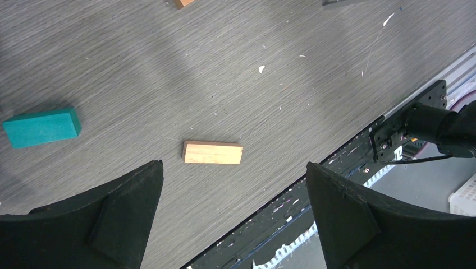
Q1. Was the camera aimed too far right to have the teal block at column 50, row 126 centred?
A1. yes

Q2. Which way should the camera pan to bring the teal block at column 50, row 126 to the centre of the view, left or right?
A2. left

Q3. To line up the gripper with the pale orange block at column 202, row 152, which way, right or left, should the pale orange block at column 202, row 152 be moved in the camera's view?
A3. right

